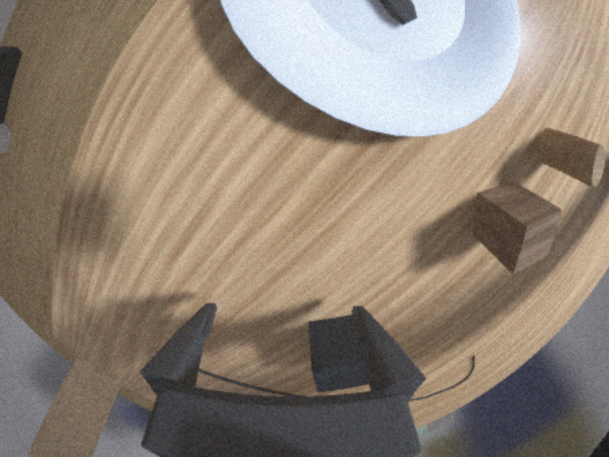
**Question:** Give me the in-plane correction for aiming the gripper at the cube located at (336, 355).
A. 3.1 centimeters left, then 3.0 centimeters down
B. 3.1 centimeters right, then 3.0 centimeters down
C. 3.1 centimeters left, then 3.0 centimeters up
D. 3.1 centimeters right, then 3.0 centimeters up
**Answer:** B

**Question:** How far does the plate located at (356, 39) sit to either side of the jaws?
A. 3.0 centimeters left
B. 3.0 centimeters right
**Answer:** B

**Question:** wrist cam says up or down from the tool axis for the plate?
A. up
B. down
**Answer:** A

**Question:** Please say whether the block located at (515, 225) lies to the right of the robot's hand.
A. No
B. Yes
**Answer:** B

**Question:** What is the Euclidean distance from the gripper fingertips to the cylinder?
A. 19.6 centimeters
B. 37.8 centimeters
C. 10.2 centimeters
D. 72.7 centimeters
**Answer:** A

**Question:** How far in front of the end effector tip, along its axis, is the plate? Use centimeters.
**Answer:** 1.1 centimeters

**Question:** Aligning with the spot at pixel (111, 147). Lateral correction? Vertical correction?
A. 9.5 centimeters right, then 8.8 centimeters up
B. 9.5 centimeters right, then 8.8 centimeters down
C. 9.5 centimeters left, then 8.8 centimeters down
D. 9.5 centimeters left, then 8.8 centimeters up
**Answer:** D

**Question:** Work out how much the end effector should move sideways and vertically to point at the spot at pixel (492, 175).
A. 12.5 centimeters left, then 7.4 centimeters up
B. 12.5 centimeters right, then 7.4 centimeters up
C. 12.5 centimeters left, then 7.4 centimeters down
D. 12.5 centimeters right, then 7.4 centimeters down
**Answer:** B

